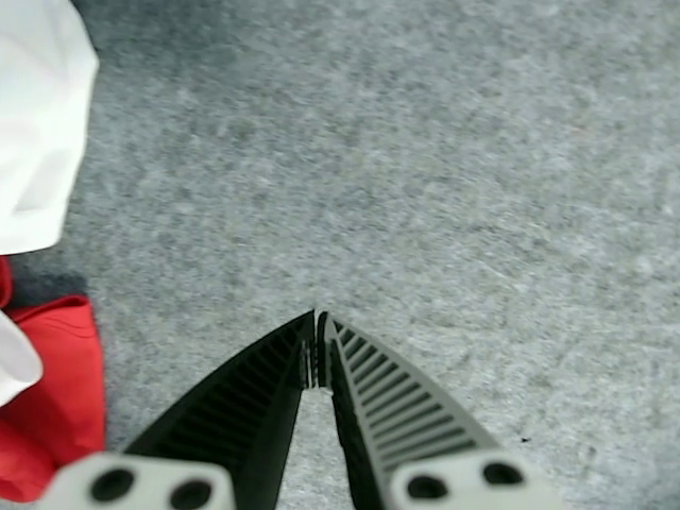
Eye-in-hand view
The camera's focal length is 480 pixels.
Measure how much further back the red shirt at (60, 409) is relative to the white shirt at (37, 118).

Something like 2.6 inches.

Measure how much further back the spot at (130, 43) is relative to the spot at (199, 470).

Something like 3.9 inches.

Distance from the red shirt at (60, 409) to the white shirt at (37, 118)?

Around 5.4 inches, point to point.

